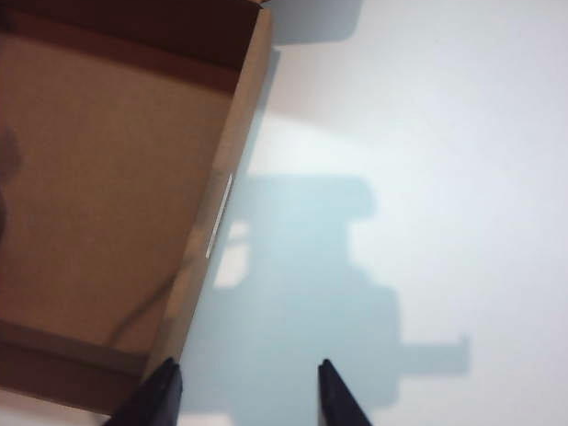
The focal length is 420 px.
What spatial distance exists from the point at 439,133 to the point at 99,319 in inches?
8.69

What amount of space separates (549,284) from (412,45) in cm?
16.7

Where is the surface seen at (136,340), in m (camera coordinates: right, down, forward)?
(-0.077, 0.067, 0.220)

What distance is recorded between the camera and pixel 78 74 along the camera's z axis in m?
0.246

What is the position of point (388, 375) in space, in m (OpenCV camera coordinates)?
(0.056, 0.088, 0.226)

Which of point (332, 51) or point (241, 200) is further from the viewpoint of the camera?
point (332, 51)

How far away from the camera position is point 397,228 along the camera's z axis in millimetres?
242

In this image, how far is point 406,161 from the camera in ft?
0.822

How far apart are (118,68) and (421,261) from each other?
0.209 metres

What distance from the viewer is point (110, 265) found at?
0.743 ft

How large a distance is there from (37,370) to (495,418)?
0.761 ft

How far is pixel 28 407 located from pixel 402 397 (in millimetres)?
192

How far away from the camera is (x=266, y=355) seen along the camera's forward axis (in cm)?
22.4

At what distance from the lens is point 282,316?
22.9cm

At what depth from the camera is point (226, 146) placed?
0.183 m

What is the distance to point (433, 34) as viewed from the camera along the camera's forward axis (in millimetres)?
268

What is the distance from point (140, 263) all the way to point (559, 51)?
0.965ft

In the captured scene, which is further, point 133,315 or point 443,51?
point 443,51

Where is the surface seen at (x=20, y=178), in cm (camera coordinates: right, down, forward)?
(-14.4, -1.9, 23.2)

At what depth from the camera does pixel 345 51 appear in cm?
26.2

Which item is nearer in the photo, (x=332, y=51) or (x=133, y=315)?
(x=133, y=315)
